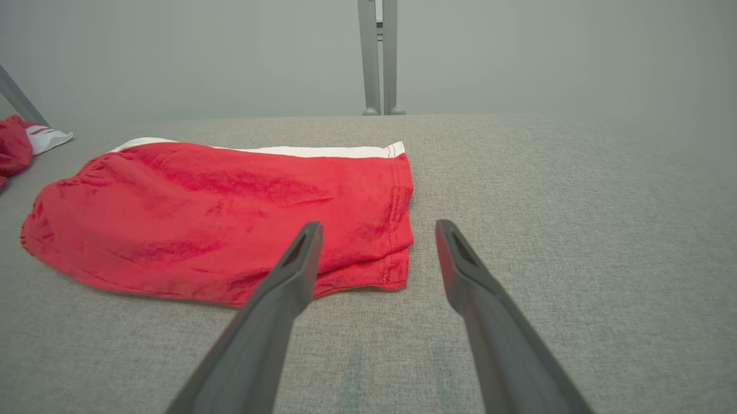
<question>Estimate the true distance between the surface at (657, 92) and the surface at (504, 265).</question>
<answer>Around 78.1 centimetres.</answer>
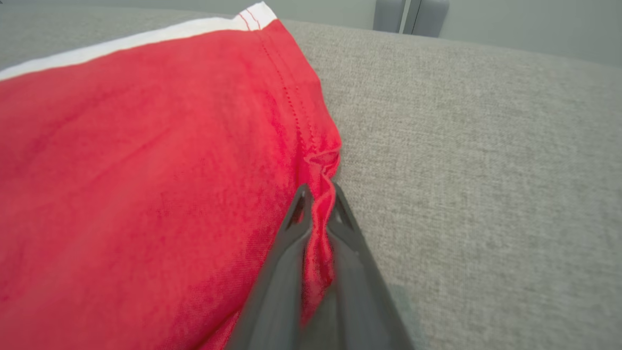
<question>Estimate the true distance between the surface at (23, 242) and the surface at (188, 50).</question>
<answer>Around 10.6 centimetres.</answer>
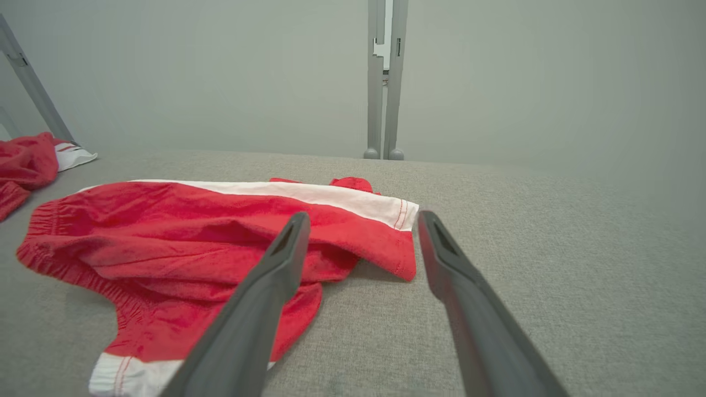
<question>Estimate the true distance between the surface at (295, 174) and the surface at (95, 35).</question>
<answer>Around 75.9 centimetres.</answer>
